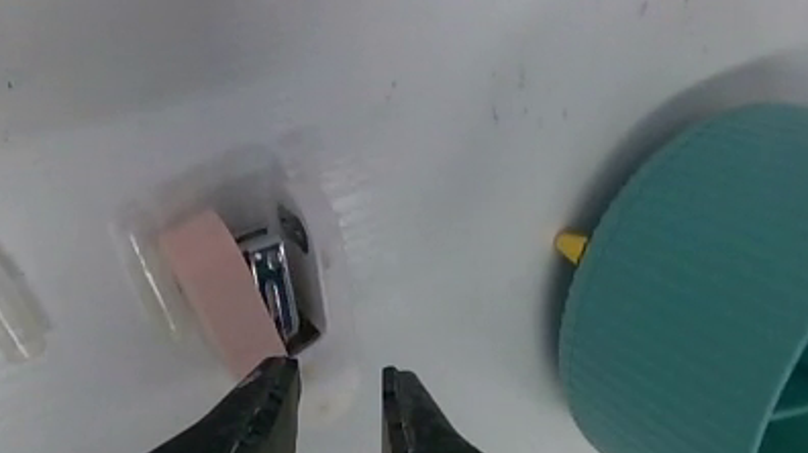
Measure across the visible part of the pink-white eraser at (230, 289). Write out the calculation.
Actual size: about 1.6 cm
Endpoints: (194, 310), (251, 278)
Size in the image = sqrt((251 - 194)^2 + (310 - 278)^2) = 65 px
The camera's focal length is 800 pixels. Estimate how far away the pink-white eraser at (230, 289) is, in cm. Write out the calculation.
Depth = focal length * actual size / size in the image = 800 * 1.6 / 65 = 19.7 cm
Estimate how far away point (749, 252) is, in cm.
22.2
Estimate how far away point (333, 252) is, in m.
0.23
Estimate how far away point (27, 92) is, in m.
0.17
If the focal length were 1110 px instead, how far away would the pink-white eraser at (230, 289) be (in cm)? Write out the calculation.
Depth = focal length * actual size / size in the image = 1110 * 1.6 / 65 = 27.3 cm
